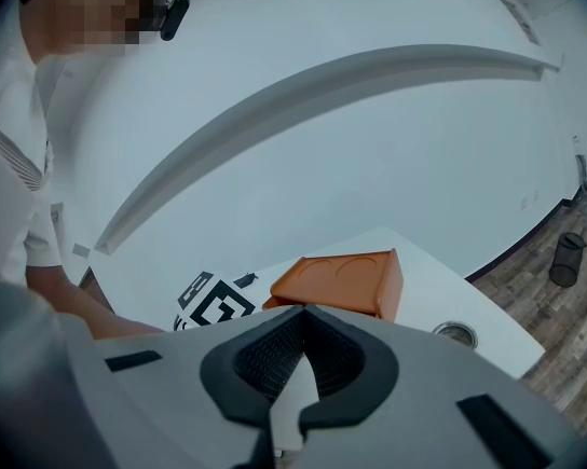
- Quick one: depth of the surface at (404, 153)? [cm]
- Seen from the camera, the surface at (404, 153) lies at a depth of 65.6 cm.
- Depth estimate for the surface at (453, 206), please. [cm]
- The distance between the lens and the surface at (453, 206) is 67.0 cm.
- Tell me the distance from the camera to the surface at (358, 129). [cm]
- The distance between the lens and the surface at (358, 129) is 66.8 cm.
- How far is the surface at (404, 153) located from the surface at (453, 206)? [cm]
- Between the surface at (404, 153) and the surface at (453, 206), the distance is 43.7 cm.
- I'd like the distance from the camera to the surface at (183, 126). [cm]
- Relative to the camera, the surface at (183, 126) sits at a depth of 64.7 cm.
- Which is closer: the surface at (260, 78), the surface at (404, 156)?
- Looking at the surface at (260, 78) and the surface at (404, 156), what sits nearer the lens is the surface at (260, 78).
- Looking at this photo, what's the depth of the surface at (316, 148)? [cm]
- The estimated depth of the surface at (316, 148) from the camera is 73.1 cm.
